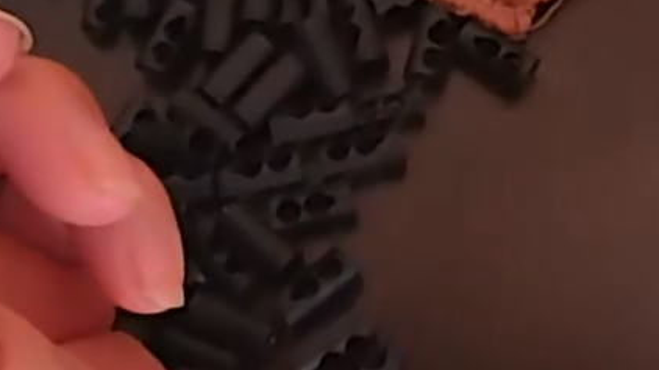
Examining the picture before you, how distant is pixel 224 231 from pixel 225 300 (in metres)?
0.015

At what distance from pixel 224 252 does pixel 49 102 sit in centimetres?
7.1

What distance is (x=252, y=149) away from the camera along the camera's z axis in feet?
0.721

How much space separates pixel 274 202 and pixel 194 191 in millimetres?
17

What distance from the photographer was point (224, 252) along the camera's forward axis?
21.1 centimetres

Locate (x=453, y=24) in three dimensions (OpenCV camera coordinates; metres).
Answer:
(0.027, -0.036, 0.219)

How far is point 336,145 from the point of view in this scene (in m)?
0.217

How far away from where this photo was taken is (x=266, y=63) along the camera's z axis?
0.726ft

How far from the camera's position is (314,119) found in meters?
0.216

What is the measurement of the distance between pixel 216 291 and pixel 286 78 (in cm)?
4.8

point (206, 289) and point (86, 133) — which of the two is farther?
point (206, 289)

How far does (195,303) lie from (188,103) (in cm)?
4.4

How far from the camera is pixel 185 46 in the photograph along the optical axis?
0.224 metres

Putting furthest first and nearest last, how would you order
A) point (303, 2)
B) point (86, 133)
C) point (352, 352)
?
1. point (303, 2)
2. point (352, 352)
3. point (86, 133)

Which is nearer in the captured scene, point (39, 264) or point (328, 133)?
point (39, 264)

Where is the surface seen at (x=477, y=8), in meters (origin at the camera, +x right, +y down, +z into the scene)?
(0.032, -0.039, 0.218)

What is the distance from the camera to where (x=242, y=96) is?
219 millimetres

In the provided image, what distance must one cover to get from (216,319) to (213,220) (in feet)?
0.069

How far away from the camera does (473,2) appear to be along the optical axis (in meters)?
0.218

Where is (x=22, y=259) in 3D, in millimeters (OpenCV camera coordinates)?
(-47, 12, 159)

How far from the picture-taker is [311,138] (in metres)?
0.216

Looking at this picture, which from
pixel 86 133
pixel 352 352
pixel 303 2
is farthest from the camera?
pixel 303 2

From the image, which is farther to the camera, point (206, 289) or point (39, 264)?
point (206, 289)
